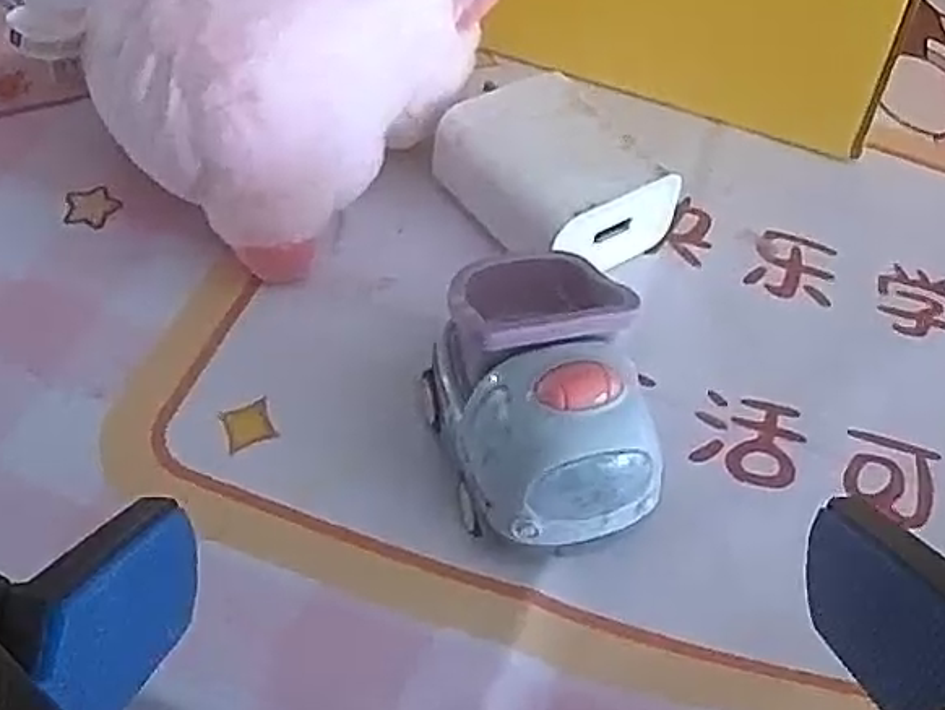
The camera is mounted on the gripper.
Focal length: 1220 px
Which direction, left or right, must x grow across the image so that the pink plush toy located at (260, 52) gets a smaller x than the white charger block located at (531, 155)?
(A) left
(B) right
B
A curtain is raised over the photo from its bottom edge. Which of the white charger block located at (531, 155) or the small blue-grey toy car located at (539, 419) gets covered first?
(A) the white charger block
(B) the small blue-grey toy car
B
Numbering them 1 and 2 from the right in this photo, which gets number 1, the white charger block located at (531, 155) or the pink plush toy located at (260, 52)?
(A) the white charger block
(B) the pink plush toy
A
